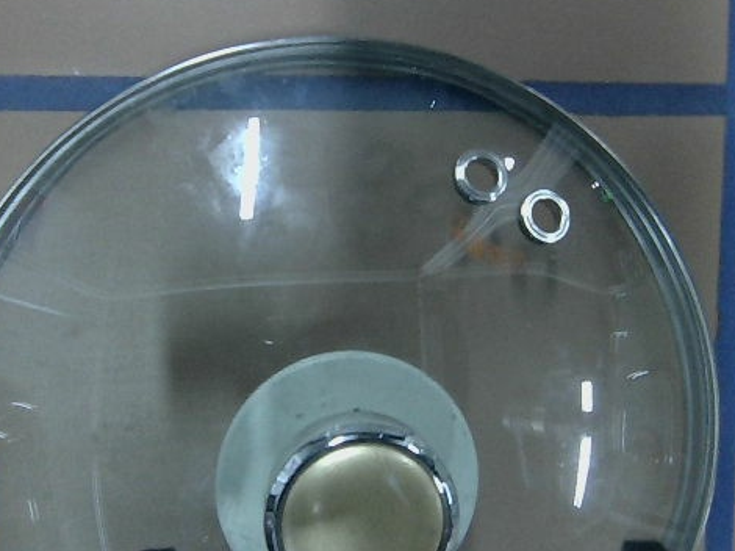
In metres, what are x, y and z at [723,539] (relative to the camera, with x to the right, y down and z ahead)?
(0.120, 0.089, 0.244)

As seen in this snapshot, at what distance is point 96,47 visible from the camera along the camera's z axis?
0.677 feet

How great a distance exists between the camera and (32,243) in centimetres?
20.7

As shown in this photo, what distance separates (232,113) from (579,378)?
0.14m

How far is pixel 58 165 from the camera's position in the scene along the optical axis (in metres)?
0.21

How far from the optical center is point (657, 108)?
231 mm

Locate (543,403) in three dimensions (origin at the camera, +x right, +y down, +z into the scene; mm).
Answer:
(56, 41, 232)

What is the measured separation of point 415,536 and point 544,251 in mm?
103

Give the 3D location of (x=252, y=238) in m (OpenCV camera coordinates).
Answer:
(-0.034, -0.011, 0.216)

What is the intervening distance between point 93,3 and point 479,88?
0.376 feet

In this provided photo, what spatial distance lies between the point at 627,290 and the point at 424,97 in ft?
0.29

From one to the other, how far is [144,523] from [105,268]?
0.258 ft

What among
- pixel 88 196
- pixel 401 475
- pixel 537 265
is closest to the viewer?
pixel 401 475

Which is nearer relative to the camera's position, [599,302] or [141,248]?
[141,248]

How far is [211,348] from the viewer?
0.22m

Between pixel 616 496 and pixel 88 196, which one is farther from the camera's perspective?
pixel 616 496

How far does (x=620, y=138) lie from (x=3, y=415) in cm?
20.5

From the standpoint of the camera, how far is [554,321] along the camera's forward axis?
0.757ft

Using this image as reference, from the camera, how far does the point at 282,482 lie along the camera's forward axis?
0.532 ft

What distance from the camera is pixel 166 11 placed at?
0.21m

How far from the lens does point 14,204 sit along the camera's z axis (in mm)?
205

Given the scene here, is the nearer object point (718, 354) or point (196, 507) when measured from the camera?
point (196, 507)

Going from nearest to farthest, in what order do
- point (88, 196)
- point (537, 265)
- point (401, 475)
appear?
point (401, 475) < point (88, 196) < point (537, 265)
